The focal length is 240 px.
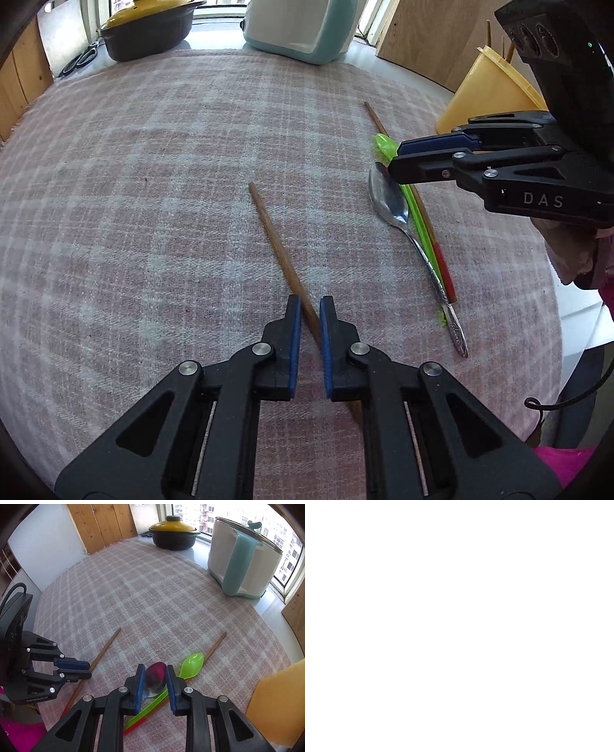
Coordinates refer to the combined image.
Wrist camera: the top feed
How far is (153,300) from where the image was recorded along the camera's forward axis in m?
0.110

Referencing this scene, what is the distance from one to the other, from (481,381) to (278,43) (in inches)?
16.95

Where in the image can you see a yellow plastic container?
(487, 91)

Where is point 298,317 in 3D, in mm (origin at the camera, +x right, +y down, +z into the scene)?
(-4, 32, 99)

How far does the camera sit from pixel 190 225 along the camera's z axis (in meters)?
0.133

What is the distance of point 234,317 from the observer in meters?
0.119

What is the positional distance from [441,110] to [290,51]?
25.0cm

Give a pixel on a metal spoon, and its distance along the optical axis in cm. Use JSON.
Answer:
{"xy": [388, 196], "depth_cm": 16.6}

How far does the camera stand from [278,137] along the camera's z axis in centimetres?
17.8

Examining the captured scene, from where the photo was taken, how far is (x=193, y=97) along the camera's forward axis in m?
0.179

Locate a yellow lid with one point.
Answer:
[142, 11]

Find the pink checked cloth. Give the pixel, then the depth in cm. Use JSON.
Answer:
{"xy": [153, 172], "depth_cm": 14.0}

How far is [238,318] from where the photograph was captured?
0.119 meters

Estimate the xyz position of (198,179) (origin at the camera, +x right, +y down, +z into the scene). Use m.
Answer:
(-0.076, -0.044, 0.147)

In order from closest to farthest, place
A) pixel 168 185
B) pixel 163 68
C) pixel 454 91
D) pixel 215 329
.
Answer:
pixel 215 329 → pixel 168 185 → pixel 163 68 → pixel 454 91

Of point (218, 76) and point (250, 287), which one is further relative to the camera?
point (218, 76)

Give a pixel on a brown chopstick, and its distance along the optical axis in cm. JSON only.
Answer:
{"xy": [277, 238], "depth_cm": 14.3}

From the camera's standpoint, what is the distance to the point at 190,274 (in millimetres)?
122

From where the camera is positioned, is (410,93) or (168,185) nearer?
(168,185)

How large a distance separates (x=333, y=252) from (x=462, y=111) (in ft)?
0.769

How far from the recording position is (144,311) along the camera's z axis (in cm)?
10.6

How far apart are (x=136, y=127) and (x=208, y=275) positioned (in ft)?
0.514

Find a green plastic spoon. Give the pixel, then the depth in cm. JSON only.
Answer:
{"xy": [383, 144], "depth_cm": 19.2}
